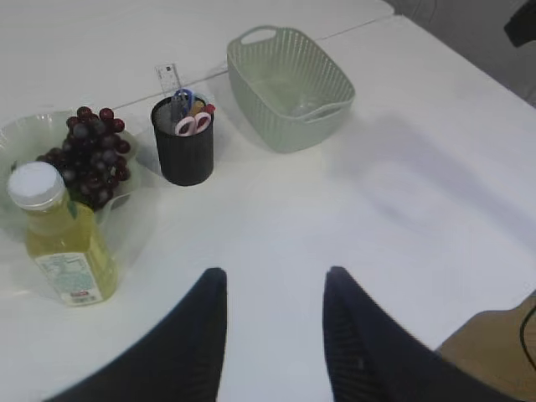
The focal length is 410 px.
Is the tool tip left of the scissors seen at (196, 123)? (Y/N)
N
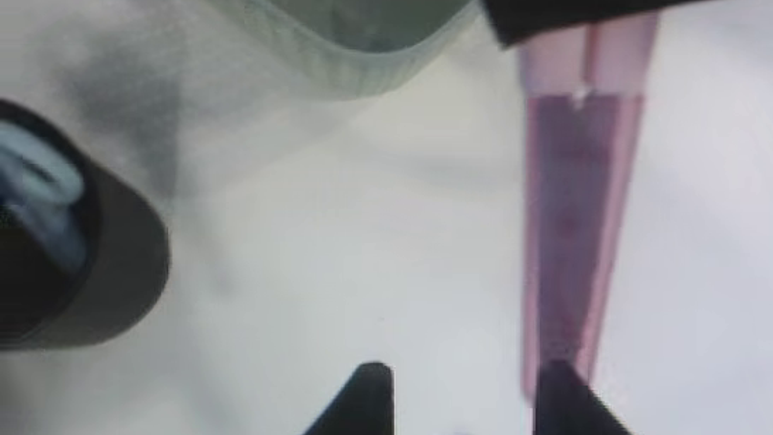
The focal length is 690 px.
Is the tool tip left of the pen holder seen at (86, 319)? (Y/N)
N
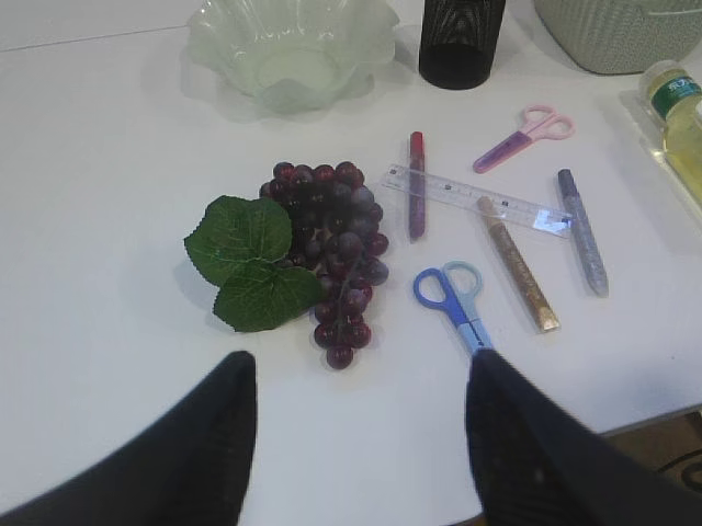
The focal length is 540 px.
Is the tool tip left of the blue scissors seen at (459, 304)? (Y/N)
Y
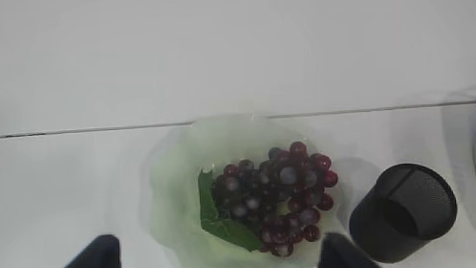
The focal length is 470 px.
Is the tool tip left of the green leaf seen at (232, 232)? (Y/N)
Y
